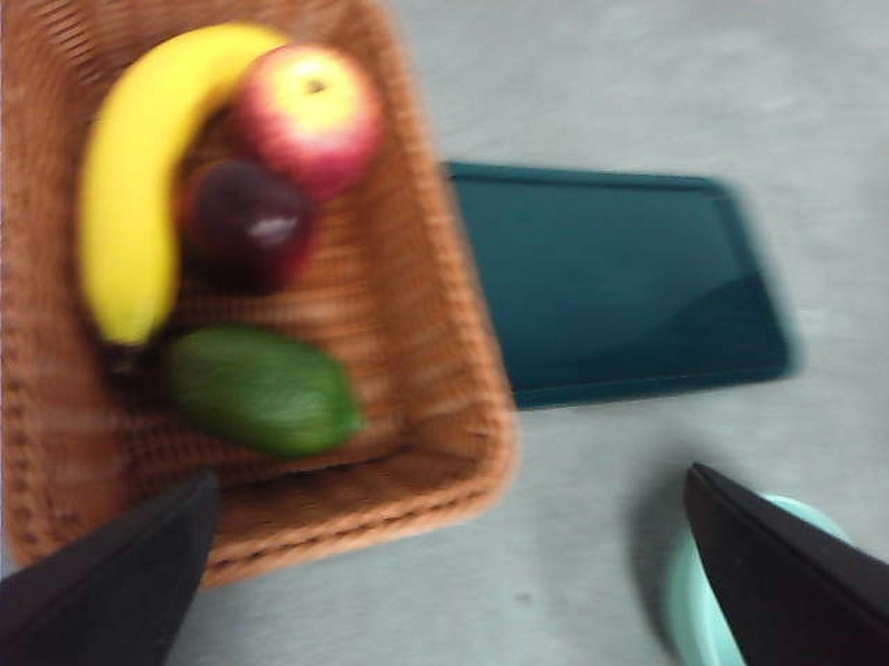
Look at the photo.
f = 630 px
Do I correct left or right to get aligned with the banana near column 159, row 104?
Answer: left
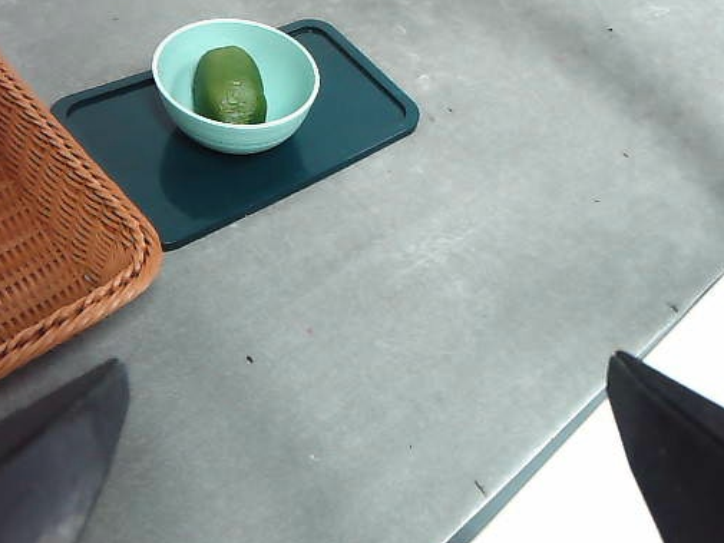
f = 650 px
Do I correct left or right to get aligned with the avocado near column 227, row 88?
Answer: left
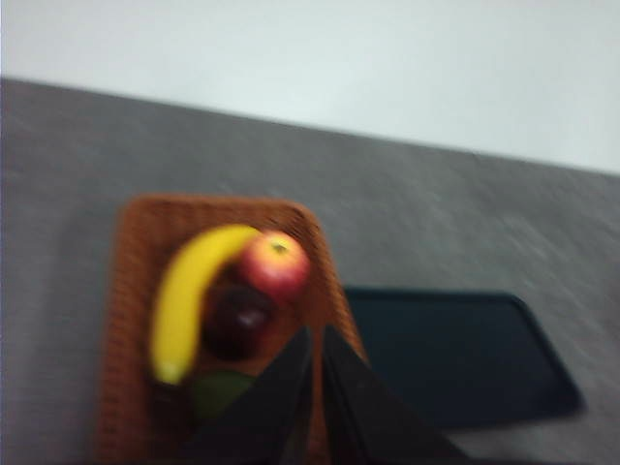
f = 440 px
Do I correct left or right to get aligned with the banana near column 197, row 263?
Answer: left
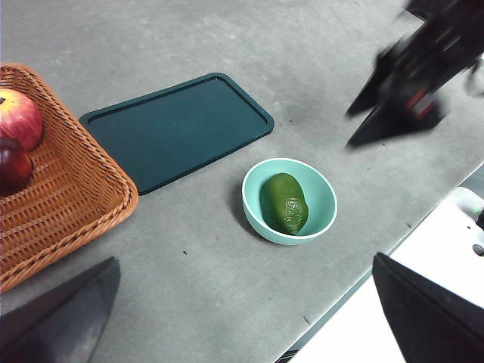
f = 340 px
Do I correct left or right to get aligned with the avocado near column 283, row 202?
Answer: right
